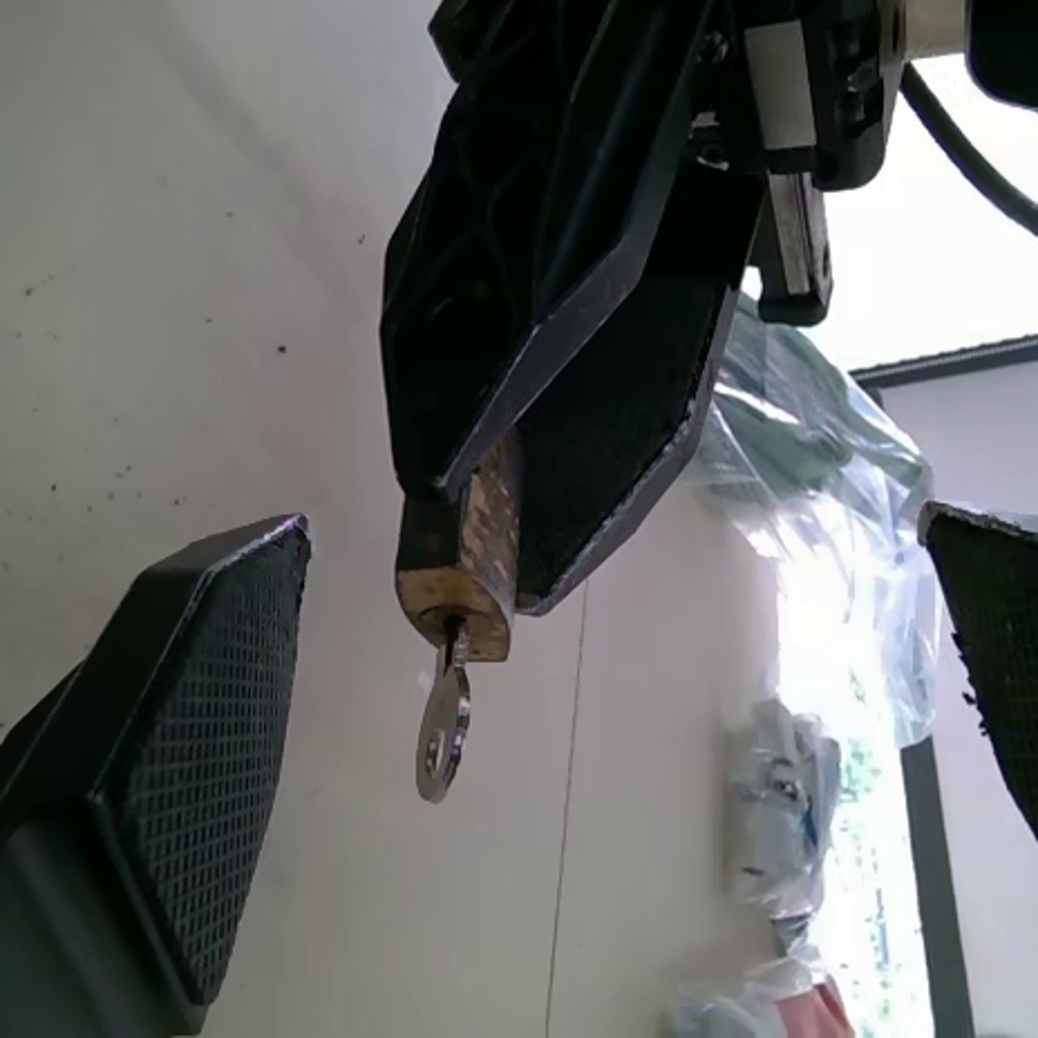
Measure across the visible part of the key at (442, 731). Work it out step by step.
Real span ≈ 1.6 cm
Edges: (426, 799), (466, 638)
Apparent span = sqrt((466 - 426)^2 + (799 - 638)^2) = 166 px
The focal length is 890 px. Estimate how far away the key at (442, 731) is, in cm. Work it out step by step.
Depth = focal length * real span / apparent span = 890 * 1.6 / 166 = 8.6 cm
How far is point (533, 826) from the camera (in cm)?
27.9
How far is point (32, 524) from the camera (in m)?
0.142
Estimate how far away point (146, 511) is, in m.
0.163
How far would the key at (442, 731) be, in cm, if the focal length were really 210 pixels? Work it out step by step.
Depth = focal length * real span / apparent span = 210 * 1.6 / 166 = 2.0 cm
